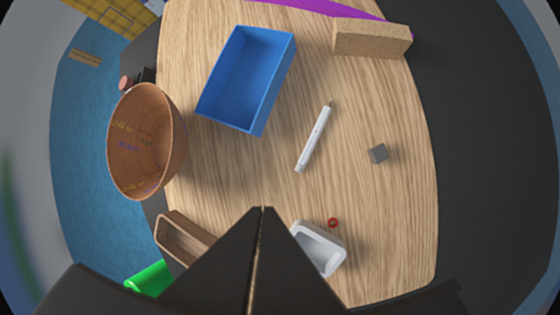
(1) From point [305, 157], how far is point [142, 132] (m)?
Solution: ~0.27 m
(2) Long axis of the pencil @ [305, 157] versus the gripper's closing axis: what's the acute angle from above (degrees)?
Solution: ~64 degrees
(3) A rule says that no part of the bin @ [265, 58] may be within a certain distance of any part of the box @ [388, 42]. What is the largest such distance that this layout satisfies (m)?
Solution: ~0.05 m
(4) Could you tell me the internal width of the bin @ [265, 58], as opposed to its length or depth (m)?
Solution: ~0.08 m
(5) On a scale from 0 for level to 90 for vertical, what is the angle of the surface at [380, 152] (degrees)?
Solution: ~0 degrees
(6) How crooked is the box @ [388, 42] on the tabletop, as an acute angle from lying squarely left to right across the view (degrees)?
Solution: ~1 degree
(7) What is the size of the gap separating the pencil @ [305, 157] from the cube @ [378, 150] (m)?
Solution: ~0.06 m
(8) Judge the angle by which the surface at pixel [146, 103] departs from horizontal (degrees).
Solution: ~65 degrees
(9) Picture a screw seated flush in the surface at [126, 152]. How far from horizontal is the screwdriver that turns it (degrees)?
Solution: ~24 degrees
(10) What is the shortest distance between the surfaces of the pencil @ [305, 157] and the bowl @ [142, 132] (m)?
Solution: ~0.14 m
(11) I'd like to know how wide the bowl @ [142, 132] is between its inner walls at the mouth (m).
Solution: ~0.15 m
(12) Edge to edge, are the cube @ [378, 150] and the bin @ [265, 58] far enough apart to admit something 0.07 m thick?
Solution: Yes
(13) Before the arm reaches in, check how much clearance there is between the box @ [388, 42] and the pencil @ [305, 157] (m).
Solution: ~0.07 m
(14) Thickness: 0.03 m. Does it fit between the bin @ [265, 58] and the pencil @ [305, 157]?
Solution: Yes
